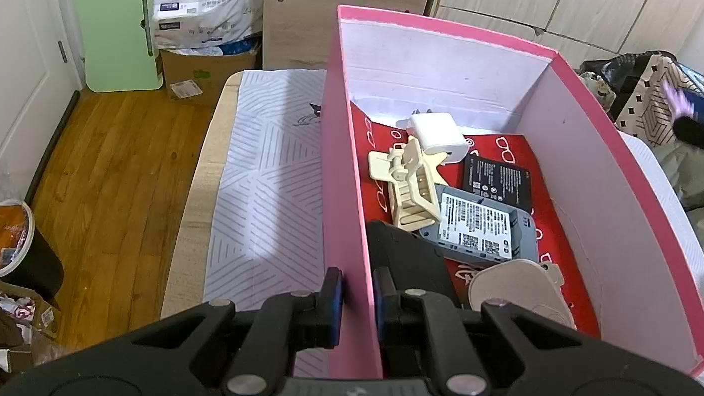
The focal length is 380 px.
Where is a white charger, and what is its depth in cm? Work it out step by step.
Pixel: (437, 134)
Edges: (421, 113), (458, 162)
Size in the image = sqrt((458 - 421)^2 + (162 - 113)^2) = 61 px
Real size: about 5.2 cm
Depth = focal length * real size / size in the image = 380 * 5.2 / 61 = 32.4 cm
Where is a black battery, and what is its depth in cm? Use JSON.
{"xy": [490, 179], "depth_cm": 29.9}
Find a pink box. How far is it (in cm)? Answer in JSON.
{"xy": [393, 63], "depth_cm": 29.6}
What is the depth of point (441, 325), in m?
0.080
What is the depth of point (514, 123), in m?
0.355
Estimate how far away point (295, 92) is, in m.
0.348
